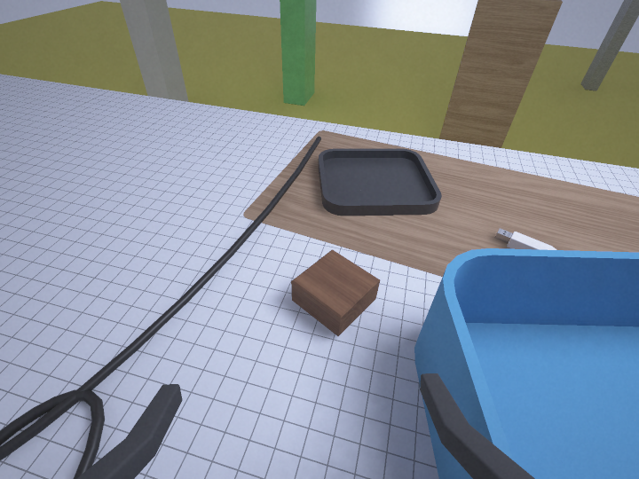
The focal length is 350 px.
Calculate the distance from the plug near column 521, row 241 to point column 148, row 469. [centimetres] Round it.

32 centimetres

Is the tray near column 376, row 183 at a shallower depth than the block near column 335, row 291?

no

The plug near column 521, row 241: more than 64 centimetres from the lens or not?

no

